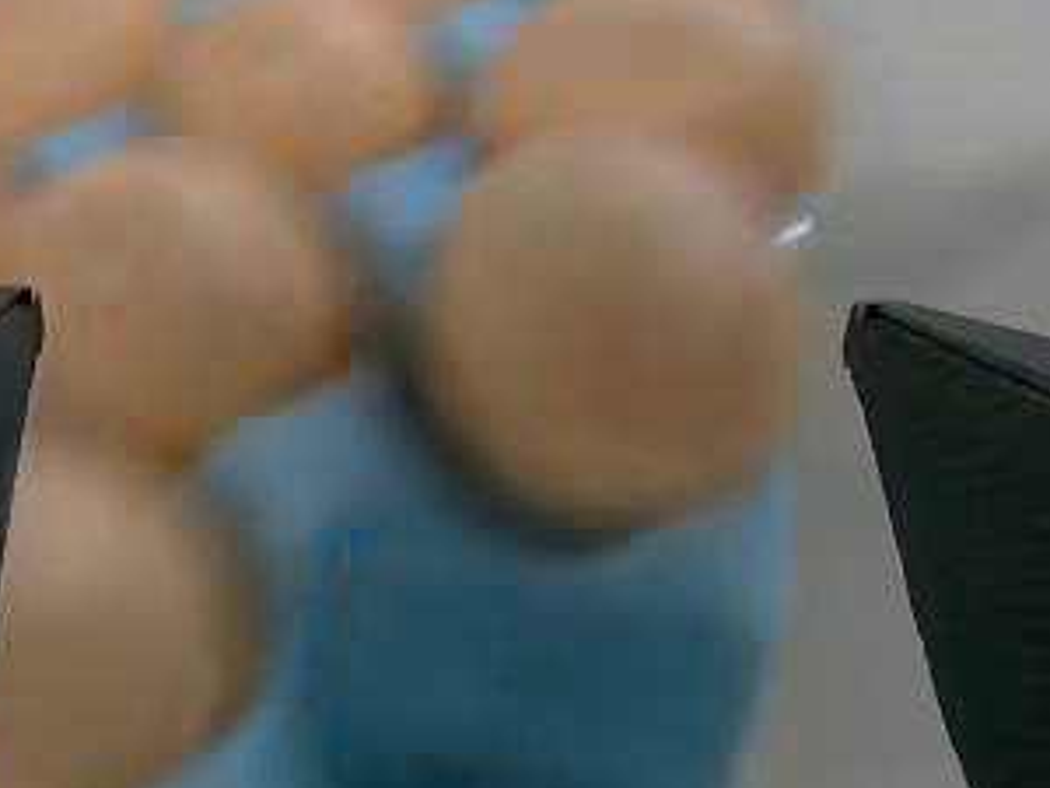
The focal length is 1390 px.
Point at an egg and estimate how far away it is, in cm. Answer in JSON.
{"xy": [603, 327], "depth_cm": 13.4}
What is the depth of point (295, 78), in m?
0.191
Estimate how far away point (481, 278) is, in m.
0.142
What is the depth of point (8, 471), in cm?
9.8
